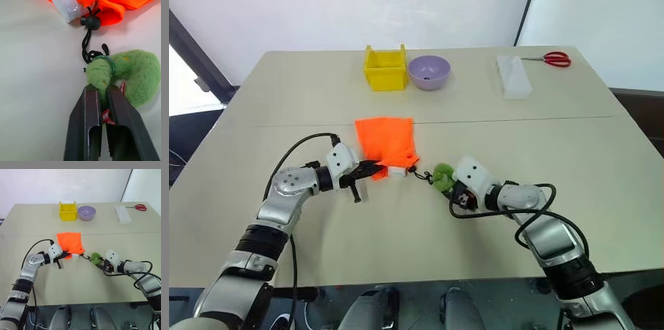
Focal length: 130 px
Tell me if the spot at (109, 138) is farther away than the spot at (91, 56). Write 1 for yes and 0 for no.
0
Tell me if the spot at (90, 32) is farther away than the spot at (112, 154). Write 1 for yes and 0 for no.
1
Tell me if the spot at (151, 62) is farther away than the spot at (84, 44). Write 1 for yes and 0 for no.
0
For this image, determine the depth of the spot at (130, 35).
0.142 m
Please estimate how far the spot at (91, 56) lies from the spot at (112, 154).
0.079 m
